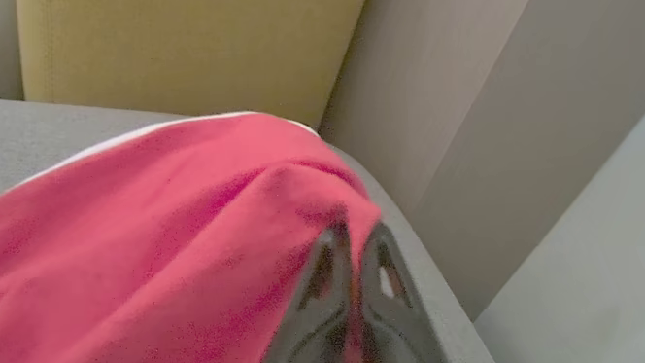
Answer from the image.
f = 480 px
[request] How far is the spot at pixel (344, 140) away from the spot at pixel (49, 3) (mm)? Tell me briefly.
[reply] About 295 mm, straight-line.
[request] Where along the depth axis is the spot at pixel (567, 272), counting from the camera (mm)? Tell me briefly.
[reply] Its depth is about 512 mm.
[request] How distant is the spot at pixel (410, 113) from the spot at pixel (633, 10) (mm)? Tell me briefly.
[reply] It's about 189 mm.
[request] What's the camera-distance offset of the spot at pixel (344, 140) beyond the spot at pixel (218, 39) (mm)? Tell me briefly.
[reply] Depth difference is 93 mm.
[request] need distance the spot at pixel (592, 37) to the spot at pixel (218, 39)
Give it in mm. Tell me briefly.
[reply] Roughly 311 mm.
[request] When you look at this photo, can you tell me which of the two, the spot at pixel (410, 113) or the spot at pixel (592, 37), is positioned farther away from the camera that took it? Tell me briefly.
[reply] Looks like the spot at pixel (410, 113).
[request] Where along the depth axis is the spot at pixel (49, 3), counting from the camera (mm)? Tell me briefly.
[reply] Its depth is about 404 mm.
